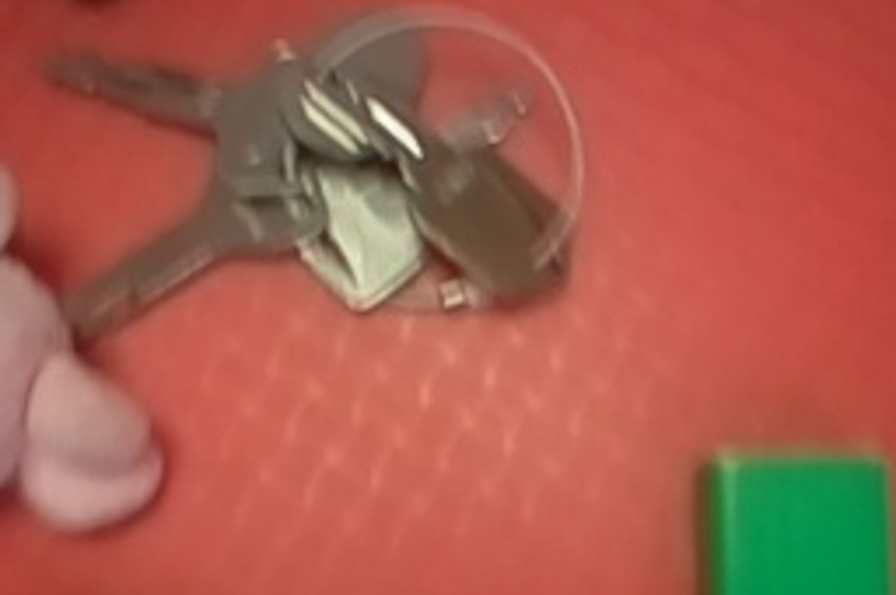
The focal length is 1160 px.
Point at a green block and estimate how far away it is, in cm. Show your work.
Position in the image: (799, 568)
Endpoints: (707, 580), (893, 574)
Size in the image = sqrt((893 - 707)**2 + (580 - 574)**2) = 186 px
Actual size ~ 3.0 cm
Depth = focal length * actual size / size in the image = 1160 * 3.0 / 186 = 18.7 cm
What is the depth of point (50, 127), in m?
0.19
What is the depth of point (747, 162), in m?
0.20
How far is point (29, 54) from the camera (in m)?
0.19
